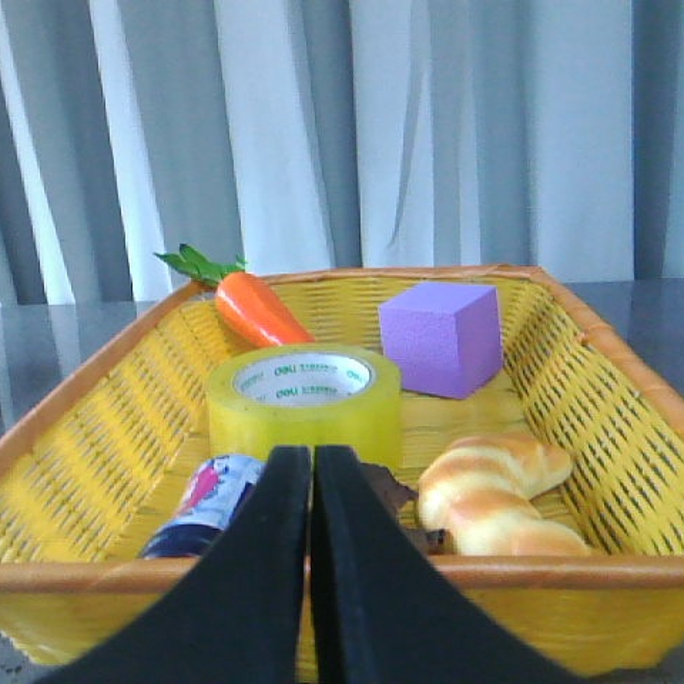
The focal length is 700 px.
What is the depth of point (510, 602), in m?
0.208
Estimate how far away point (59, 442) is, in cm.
33.8
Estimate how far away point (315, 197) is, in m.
0.745
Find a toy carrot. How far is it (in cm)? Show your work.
Position in the image: (250, 307)
Edges: (219, 312), (255, 275)
Span in pixels = sqrt((255 - 219)**2 + (312 - 275)**2) = 52 px
Real span ~ 4.0 cm
Depth = focal length * real span / span in pixels = 700 * 4.0 / 52 = 53.8 cm
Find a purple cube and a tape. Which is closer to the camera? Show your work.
Purple cube: pixel (439, 327), depth ~ 45.6 cm
Tape: pixel (345, 409), depth ~ 35.5 cm
Compare the depths: 35.5 < 45.6
Closer: tape
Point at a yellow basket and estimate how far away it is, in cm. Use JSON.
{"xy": [27, 545], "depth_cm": 30.0}
